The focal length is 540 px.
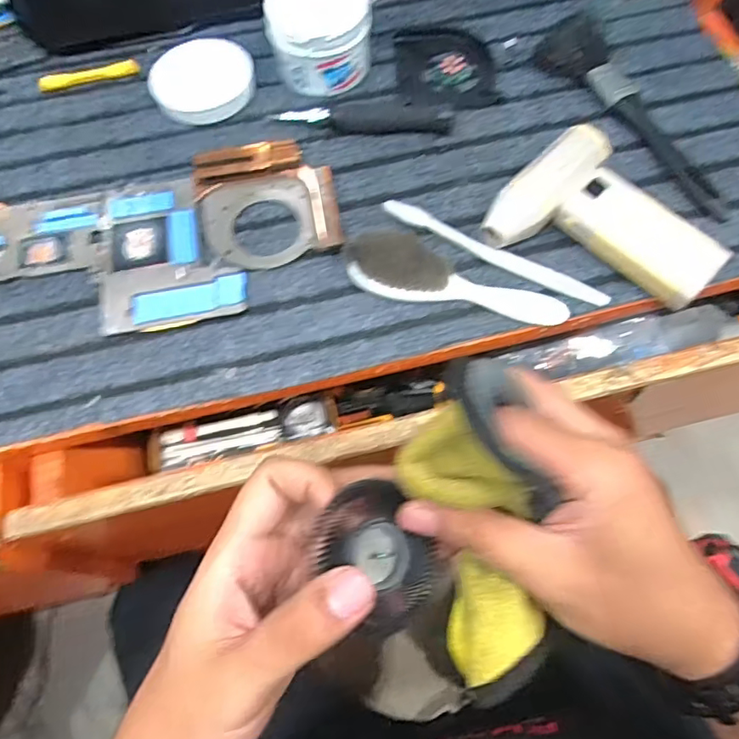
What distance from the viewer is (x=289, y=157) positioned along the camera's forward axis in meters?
0.412

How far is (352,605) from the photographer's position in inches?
7.47

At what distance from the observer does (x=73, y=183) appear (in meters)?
0.420

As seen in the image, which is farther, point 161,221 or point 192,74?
point 192,74

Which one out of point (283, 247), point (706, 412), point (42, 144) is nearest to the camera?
point (283, 247)

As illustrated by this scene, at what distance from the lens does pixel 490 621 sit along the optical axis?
220 mm

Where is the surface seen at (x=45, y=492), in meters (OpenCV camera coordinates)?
(-0.208, 0.079, 0.349)

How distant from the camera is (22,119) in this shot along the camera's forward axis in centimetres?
44.3

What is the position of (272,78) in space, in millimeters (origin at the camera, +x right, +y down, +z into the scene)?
(-82, -244, 456)

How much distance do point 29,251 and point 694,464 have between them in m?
1.315

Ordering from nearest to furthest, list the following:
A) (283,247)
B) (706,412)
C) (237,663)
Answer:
(237,663)
(283,247)
(706,412)

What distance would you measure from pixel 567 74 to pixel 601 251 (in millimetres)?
179

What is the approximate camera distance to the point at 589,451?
20.5 cm

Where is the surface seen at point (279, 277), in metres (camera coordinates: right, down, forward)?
(-0.063, -0.064, 0.380)

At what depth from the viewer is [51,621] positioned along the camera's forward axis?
1.030 meters

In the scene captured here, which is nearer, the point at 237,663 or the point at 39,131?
the point at 237,663

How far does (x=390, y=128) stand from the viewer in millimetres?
436

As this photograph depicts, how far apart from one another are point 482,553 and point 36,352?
0.314 m

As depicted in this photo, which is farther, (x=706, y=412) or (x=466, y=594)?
(x=706, y=412)

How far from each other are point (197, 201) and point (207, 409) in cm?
16.0

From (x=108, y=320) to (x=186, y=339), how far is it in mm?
54

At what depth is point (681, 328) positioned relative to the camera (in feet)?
1.446

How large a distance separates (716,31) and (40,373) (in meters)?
0.603
